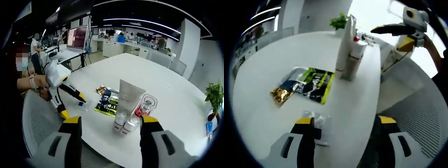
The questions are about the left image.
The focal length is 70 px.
(1) nearer the camera? the surface at (78, 121) or the smaller white bottle at pixel (131, 124)
Solution: the surface at (78, 121)
(2) What's farther from the viewpoint: the white tabletop at pixel (168, 84) or the tall white tube at pixel (127, 96)?
Solution: the white tabletop
(3) Give me the direct distance from the smaller white bottle at pixel (131, 124) to the tall white tube at pixel (127, 96).
Solution: 66 millimeters
(4) Measure the white tabletop at pixel (168, 84) to the surface at (111, 128), straight line.
Solution: 578 millimeters
(5) Which has the larger depth value, the surface at (96, 49) or the surface at (111, 128)?
Solution: the surface at (96, 49)
(6) Which is farther from the spot the photo was taken from, the surface at (107, 79) or the surface at (139, 95)?
Solution: the surface at (107, 79)
